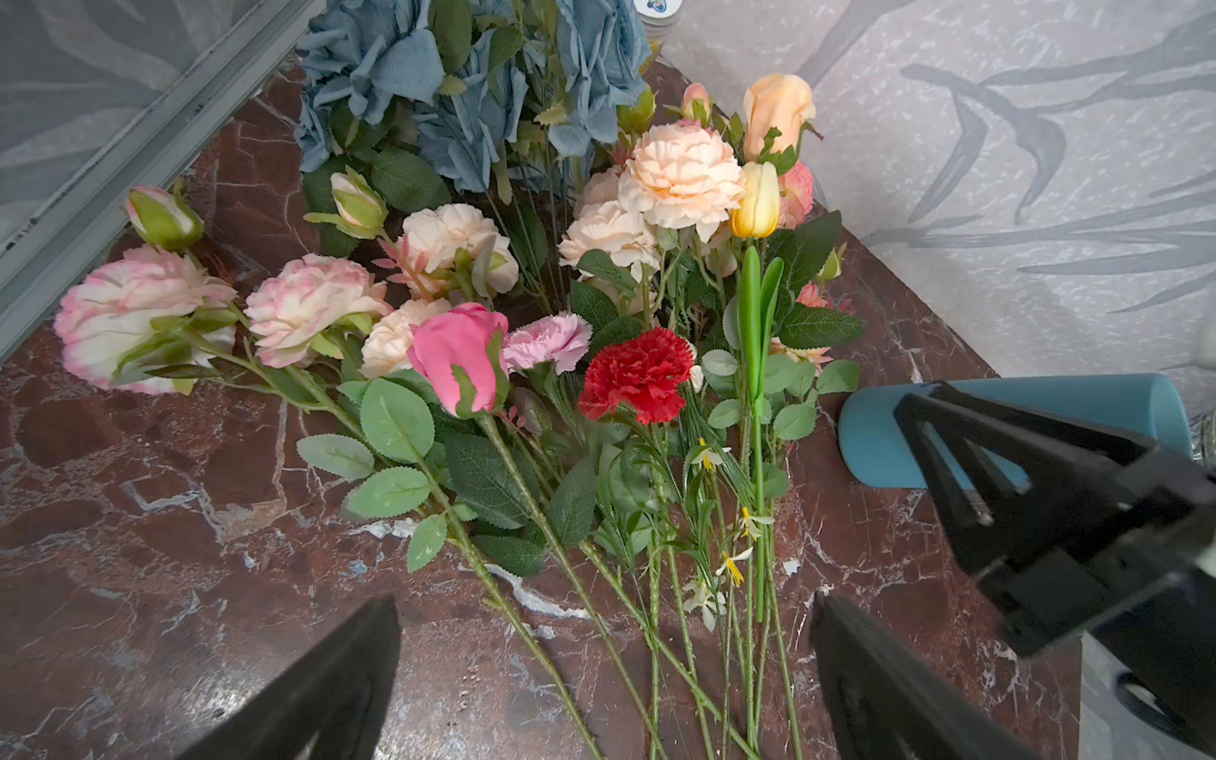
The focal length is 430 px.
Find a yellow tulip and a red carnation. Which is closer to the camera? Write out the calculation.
Yellow tulip: pixel (757, 215), depth ≈ 27.2 cm
Red carnation: pixel (639, 370), depth ≈ 24.5 cm
Comparison: 24.5 < 27.2
Answer: red carnation
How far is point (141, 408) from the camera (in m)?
0.24
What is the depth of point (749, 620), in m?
0.35
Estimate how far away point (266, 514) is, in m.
0.25
